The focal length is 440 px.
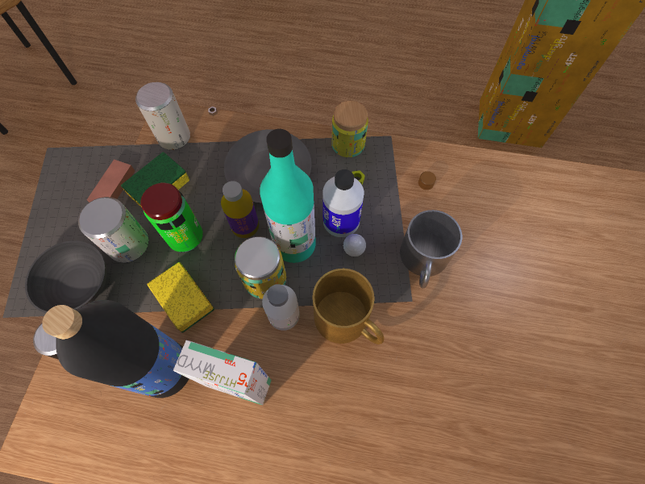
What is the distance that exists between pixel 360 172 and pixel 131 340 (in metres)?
0.513

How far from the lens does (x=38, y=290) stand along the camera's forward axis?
74.1cm

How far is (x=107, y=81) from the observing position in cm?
213.2

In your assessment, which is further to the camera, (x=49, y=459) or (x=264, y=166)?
(x=264, y=166)

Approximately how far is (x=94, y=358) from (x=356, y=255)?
0.435m

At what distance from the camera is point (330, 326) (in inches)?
25.11

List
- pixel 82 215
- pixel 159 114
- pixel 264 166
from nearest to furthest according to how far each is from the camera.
pixel 82 215 < pixel 159 114 < pixel 264 166

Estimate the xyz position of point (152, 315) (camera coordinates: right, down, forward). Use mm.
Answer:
(-285, 123, 748)

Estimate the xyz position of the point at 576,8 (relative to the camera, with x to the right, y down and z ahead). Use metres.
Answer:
(0.782, -0.717, 1.366)

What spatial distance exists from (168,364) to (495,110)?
1661 millimetres

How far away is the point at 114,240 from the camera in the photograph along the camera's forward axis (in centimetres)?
70.8

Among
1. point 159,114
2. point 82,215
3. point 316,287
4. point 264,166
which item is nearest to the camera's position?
point 316,287

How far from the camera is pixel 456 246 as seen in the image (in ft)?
2.384

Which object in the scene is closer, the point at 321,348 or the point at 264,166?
the point at 321,348

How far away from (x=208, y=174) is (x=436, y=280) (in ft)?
1.547

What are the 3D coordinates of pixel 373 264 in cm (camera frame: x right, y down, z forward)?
(9.0, 3.9, 78.3)

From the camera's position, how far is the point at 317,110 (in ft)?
6.737

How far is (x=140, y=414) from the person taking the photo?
68.4 cm

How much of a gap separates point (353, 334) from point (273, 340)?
0.454ft

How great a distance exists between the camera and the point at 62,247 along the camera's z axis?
2.495 ft

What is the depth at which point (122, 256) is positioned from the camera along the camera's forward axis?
29.92 inches

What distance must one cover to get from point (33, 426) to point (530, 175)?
3.129 ft

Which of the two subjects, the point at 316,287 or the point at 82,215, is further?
the point at 82,215
